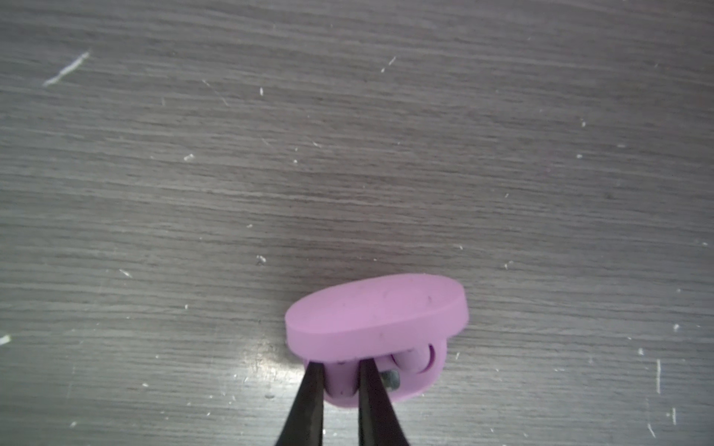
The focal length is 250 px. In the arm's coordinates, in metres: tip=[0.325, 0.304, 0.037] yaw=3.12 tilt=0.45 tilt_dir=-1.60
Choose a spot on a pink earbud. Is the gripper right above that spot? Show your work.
Pink earbud: at (340, 383)
Where the gripper would land: (345, 367)
Offset right in the picture ≈ -0.002 m
Offset up in the picture ≈ 0.003 m
Picture right, in the arm's axes = (cos(yaw), sin(yaw)) = (cos(3.12), sin(3.12)) = (-1.000, 0.022)
Picture up, in the arm's axes = (-sin(yaw), cos(yaw)) = (-0.022, -1.000)
Move = offset right * picture right + offset up * picture up = -0.002 * (-1.000, 0.022) + 0.003 * (-0.022, -1.000) = (0.002, -0.003) m
Target = tip + move = (0.325, 0.304) + (0.002, -0.003) = (0.327, 0.301) m
Length of the move = sqrt(0.002^2 + (-0.003)^2) = 0.004 m
Lined up (within 0.02 m)? 0.004 < 0.02, so yes
